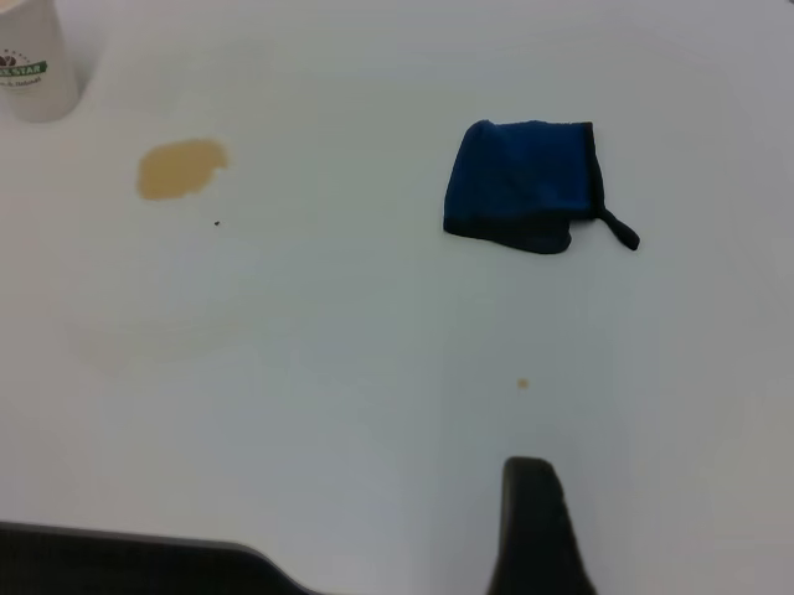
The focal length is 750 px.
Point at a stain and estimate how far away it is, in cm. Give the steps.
Position in the image: (182, 167)
Endpoints: (137, 177), (228, 160)
Apparent span = sqrt((228 - 137)^2 + (177 - 160)^2) = 93 px
Actual span ≈ 7.3 cm
Depth = focal length * actual span / apparent span = 750 * 7.3 / 93 = 58.9 cm
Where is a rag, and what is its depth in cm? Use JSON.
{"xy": [520, 185], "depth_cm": 59.9}
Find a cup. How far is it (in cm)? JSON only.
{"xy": [31, 68], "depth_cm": 60.2}
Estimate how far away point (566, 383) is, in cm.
51.6
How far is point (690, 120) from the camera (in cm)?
65.3
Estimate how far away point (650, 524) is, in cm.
46.3
